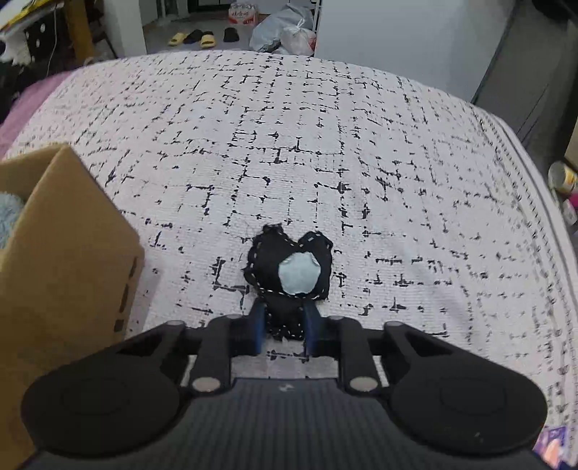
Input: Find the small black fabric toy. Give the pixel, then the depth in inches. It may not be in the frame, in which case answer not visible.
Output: (x=289, y=268), 6.1in
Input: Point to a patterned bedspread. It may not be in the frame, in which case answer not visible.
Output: (x=325, y=152)
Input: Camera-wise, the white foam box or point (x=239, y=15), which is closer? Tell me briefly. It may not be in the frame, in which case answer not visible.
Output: not visible
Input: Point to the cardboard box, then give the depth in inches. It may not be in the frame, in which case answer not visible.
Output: (x=61, y=260), 3.1in
